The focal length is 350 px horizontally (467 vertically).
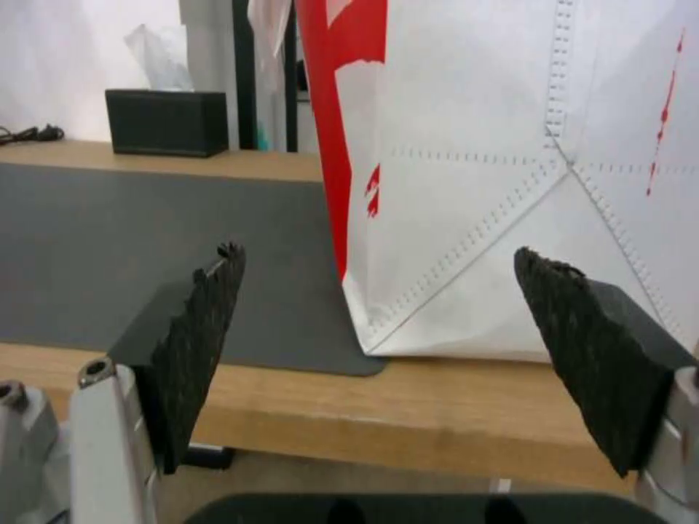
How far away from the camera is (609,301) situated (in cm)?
9.5

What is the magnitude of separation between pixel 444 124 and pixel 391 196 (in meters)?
0.040

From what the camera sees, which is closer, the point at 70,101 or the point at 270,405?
the point at 270,405

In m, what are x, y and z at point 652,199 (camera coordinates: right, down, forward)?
(0.159, -0.025, 0.184)

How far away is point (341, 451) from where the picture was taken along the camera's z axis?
0.207 meters

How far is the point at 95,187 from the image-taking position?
540 millimetres

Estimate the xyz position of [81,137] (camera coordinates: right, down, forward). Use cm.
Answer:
(-66.9, -23.2, 87.7)

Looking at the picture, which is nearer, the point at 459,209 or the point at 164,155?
the point at 459,209

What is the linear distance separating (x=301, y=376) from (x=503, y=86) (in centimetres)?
16.9

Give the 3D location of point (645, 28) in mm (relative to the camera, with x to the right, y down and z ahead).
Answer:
(143, -85, 170)

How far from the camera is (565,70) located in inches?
6.92

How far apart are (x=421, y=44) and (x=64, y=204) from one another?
51.0cm

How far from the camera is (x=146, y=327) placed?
9.0 cm

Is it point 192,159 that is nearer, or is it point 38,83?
point 192,159

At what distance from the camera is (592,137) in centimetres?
18.0

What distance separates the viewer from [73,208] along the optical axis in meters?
0.463

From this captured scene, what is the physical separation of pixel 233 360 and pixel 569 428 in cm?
20.4

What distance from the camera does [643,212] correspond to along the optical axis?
0.186 m

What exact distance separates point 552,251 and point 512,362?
0.217ft

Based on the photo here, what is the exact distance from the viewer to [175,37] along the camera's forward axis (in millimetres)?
719

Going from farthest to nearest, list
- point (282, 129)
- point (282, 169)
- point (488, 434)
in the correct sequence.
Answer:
point (282, 129) > point (282, 169) > point (488, 434)

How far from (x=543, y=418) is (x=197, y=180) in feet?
1.852

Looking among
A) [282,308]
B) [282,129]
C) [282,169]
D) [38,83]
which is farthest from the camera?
[282,129]
